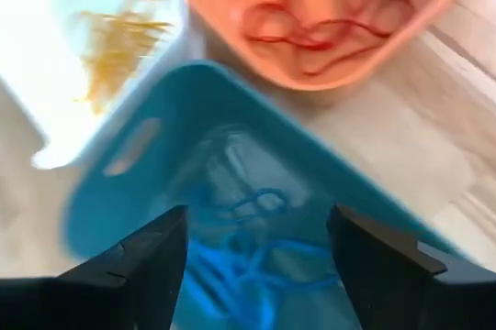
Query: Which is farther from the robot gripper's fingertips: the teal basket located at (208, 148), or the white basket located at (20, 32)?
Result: white basket
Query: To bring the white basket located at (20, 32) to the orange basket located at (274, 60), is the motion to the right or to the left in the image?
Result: right
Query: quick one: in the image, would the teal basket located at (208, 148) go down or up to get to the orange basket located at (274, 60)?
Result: up
